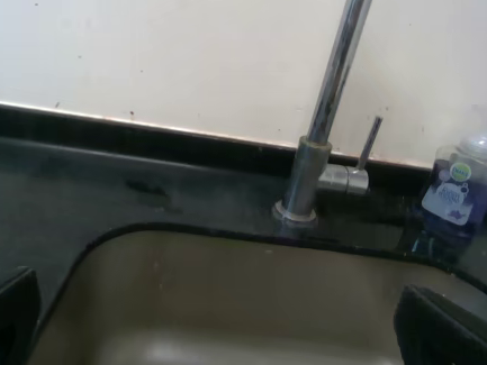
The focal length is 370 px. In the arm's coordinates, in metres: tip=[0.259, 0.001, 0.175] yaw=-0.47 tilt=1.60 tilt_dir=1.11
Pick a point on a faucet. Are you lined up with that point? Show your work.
Faucet: at (334, 94)
Spot straight below the gripper: below the picture
Offset right in the picture ≈ 0.114 m
Offset up in the picture ≈ 0.297 m
Picture right, in the arm's axes = (cos(yaw), sin(yaw)) = (cos(-0.47), sin(-0.47)) = (0.892, -0.453)
Picture up, in the arm's axes = (-sin(yaw), cos(yaw)) = (0.453, 0.892)
Move = offset right × picture right + offset up × picture up = 0.114 × (0.892, -0.453) + 0.297 × (0.453, 0.892) = (0.236, 0.213) m
New position = tip + move = (0.259, 0.001) + (0.236, 0.213) = (0.495, 0.214) m
Length of the move = √(0.236² + 0.213²) = 0.318 m
Lined up (within 0.02 m)? 0.318 ≥ 0.02, so no
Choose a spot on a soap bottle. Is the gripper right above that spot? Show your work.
Soap bottle: at (460, 181)
Spot straight below the gripper: below the picture
Offset right in the picture ≈ 0.295 m
Offset up in the picture ≈ 0.314 m
Picture right, in the arm's axes = (cos(yaw), sin(yaw)) = (cos(-0.47), sin(-0.47)) = (0.892, -0.453)
Picture up, in the arm's axes = (-sin(yaw), cos(yaw)) = (0.453, 0.892)
Move = offset right × picture right + offset up × picture up = 0.295 × (0.892, -0.453) + 0.314 × (0.453, 0.892) = (0.405, 0.146) m
New position = tip + move = (0.259, 0.001) + (0.405, 0.146) = (0.664, 0.147) m
Length of the move = √(0.405² + 0.146²) = 0.431 m
Lined up (within 0.02 m)? 0.431 ≥ 0.02, so no
